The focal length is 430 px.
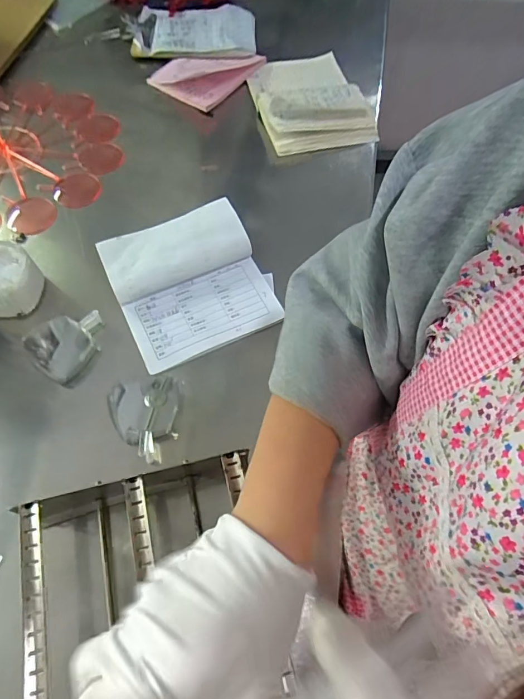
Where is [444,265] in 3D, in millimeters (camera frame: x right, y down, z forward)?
(103, -48, 245)

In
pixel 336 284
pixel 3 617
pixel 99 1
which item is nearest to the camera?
pixel 336 284

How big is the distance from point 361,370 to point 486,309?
0.335 feet

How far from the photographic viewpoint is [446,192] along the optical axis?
0.747 ft

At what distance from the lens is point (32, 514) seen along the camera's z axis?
36.4 cm

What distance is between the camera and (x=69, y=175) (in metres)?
0.632

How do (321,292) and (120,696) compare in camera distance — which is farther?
(321,292)

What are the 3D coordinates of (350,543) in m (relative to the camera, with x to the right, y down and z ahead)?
(0.083, 0.182, 0.406)

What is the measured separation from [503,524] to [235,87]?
0.792 m

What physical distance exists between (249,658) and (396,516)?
13.3cm

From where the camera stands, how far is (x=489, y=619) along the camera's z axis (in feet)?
0.699

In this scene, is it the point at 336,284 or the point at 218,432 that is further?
the point at 218,432

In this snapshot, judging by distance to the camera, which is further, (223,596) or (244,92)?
(244,92)

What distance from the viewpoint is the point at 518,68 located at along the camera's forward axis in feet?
3.831

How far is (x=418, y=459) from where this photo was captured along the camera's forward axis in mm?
264

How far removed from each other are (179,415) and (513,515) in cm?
35.0

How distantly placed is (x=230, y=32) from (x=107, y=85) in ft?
0.877

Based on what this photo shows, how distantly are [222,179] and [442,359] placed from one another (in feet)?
2.455

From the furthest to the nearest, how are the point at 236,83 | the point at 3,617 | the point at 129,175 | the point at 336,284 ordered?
the point at 236,83
the point at 129,175
the point at 3,617
the point at 336,284

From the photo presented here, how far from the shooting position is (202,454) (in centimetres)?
46.4

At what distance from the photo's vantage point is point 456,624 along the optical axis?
0.231m

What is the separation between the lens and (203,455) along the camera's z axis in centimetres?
46.3

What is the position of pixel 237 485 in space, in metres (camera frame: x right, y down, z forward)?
(-0.022, 0.120, 0.384)
